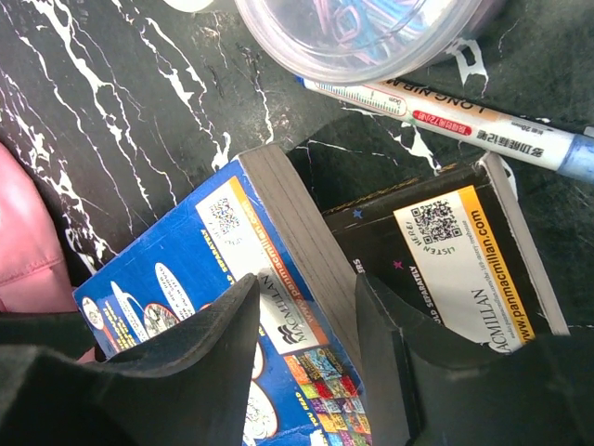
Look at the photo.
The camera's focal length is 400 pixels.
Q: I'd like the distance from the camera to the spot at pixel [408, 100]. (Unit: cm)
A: That's 12.5 centimeters.
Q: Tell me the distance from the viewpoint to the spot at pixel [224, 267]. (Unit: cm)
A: It's 16.0 centimeters away.
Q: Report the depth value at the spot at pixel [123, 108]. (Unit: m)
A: Depth: 0.223 meters.
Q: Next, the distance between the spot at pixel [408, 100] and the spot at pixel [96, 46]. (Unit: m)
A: Roughly 0.177 meters in a straight line.
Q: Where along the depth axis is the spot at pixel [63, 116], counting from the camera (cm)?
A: Looks like 26.1 centimeters.
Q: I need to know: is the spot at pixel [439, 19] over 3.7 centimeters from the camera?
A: Yep
